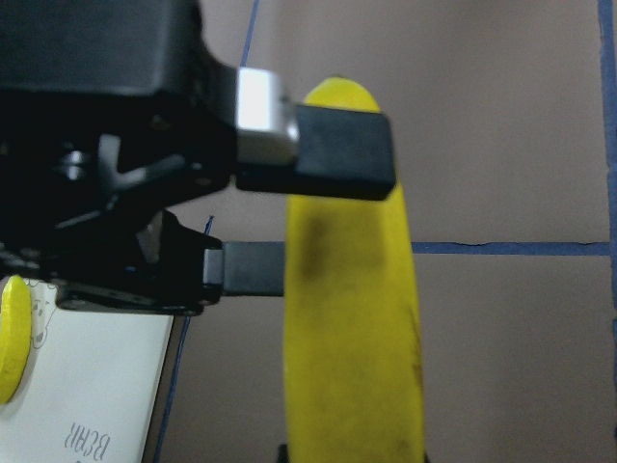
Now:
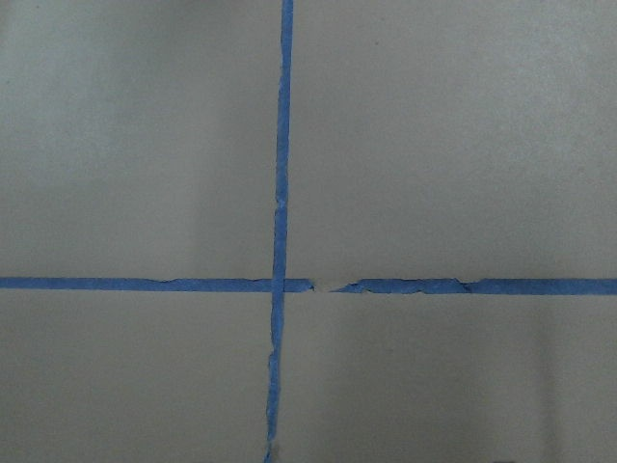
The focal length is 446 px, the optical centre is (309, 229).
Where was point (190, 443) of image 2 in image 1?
[516, 405]
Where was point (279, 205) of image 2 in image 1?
[611, 169]
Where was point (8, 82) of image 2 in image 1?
[301, 79]
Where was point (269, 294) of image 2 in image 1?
[608, 258]
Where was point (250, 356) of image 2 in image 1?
[587, 320]
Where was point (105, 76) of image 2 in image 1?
[398, 64]
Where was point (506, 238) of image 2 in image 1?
out of view
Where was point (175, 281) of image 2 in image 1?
[488, 244]
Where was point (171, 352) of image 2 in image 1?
[487, 313]
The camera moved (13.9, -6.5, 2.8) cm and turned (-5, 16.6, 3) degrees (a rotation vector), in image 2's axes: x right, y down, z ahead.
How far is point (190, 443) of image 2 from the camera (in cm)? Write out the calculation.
Same point in image 1: (516, 405)
Lens distortion: small
With the camera's turn undone = (516, 405) rotated by (5, -16.6, -3) degrees = (377, 342)
Disparity in x = 377 − 190 = 187 px
Pixels from centre = 377 − 309 = 68 px
Depth = (focal length × move right − pixels from centre × move ahead) / disparity = (446 × 13.9 − 68 × 2.8) / 187 = (6199.4 − 190.4) / 187 = 6009 / 187 = 32.1 cm
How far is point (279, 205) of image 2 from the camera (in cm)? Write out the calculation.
Same point in image 1: (611, 169)
Lens distortion: small
With the camera's turn undone = (611, 169) rotated by (5, -16.6, -3) degrees = (449, 128)
Disparity in x = 449 − 279 = 170 px
Pixels from centre = 449 − 309 = 140 px
Depth = (focal length × move right − pixels from centre × move ahead) / disparity = (446 × 13.9 − 140 × 2.8) / 170 = (6199.4 − 392) / 170 = 5807.4 / 170 = 34.2 cm
